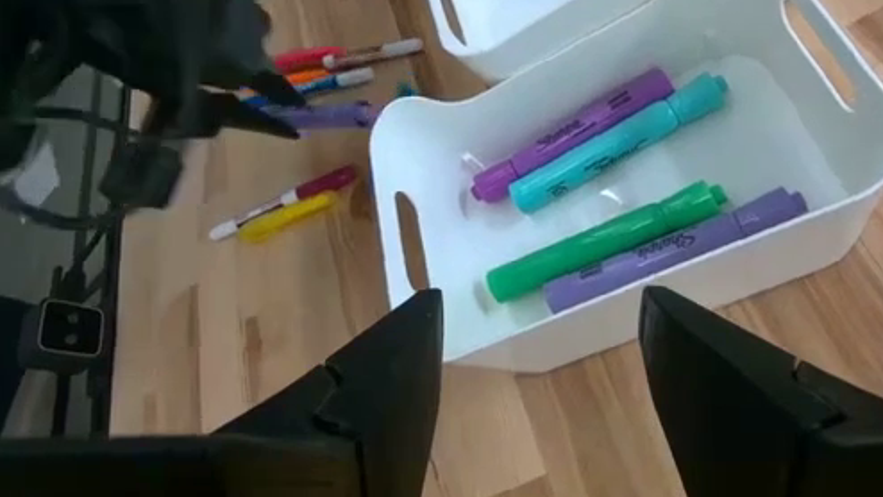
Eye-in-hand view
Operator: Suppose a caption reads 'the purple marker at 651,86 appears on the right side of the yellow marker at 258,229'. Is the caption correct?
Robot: Yes.
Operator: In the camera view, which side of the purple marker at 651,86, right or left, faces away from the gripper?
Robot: Right.
